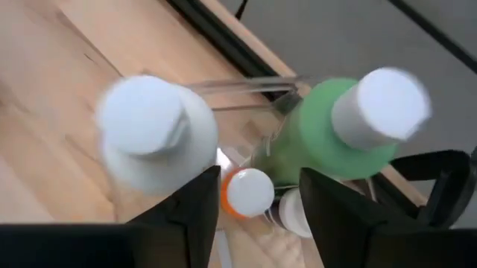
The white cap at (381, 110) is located 5.4cm from the end effector's fingertips.
